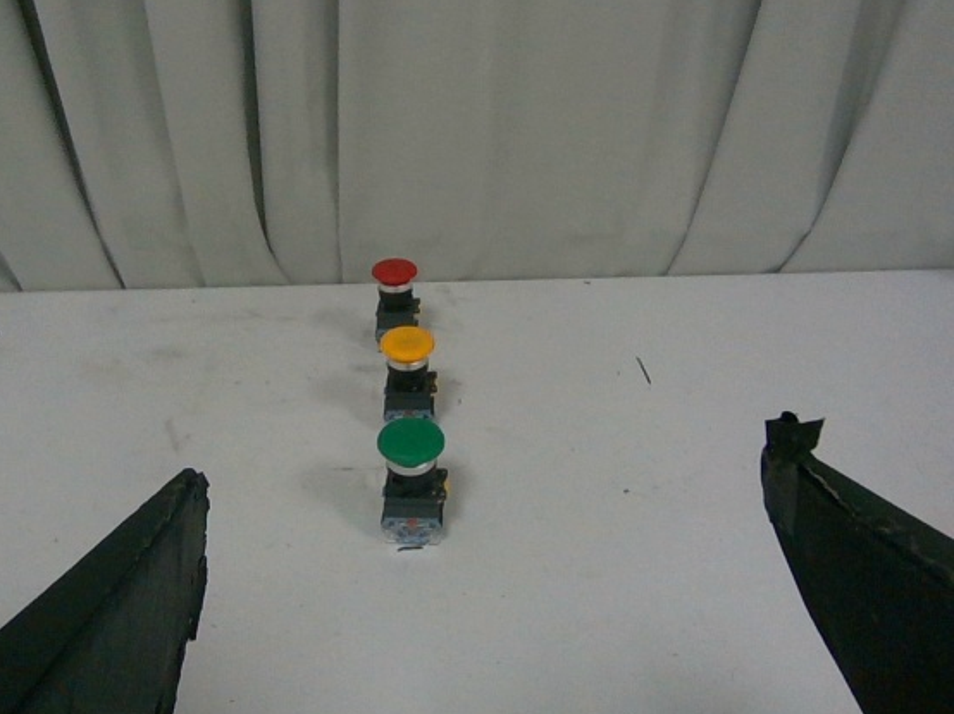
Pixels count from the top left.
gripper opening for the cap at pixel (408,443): 0.037m
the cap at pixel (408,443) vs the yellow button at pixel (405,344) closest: The cap
